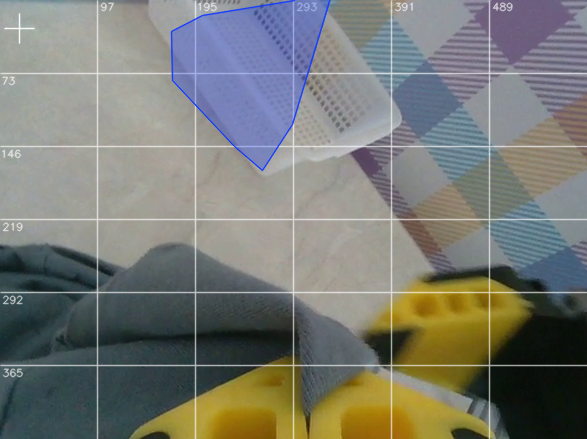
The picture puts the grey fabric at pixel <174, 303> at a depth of 106 mm.
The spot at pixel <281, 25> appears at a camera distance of 714 mm.
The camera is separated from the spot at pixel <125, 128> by 490 mm.
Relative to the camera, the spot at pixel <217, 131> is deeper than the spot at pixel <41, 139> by 142 mm.
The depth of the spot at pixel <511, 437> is 180 mm.
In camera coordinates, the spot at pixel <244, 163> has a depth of 571 mm.
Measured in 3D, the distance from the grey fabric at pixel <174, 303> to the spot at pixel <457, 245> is 705 mm.
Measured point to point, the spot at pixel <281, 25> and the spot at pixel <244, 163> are 284 mm apart.
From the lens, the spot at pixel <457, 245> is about 742 mm away.
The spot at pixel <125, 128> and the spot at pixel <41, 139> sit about 87 mm from each other.
